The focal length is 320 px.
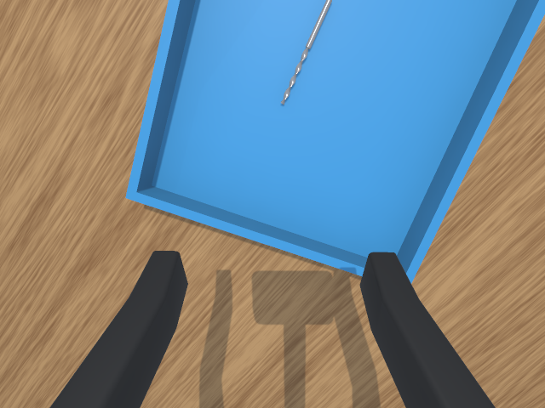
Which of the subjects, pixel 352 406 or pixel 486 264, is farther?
pixel 352 406

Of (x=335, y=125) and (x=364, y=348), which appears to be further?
(x=364, y=348)

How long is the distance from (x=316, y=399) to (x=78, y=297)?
0.190 m

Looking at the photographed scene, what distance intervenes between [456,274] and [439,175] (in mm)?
71

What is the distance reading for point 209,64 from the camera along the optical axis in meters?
0.182

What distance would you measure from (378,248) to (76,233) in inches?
7.95

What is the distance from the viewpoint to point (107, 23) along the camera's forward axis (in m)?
0.182

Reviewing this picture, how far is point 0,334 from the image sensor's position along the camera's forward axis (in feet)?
0.785

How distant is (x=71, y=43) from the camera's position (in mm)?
186

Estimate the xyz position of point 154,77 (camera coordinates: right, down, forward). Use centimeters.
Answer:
(-6.2, -6.6, 16.6)

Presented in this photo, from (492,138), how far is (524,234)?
6.5 centimetres

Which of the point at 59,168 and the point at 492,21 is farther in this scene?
the point at 59,168

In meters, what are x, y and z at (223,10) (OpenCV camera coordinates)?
(-0.027, -0.107, 0.175)

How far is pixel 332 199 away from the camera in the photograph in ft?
0.646

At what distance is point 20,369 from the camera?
0.246 meters

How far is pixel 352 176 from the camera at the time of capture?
19.3 cm

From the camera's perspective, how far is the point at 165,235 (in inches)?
8.36
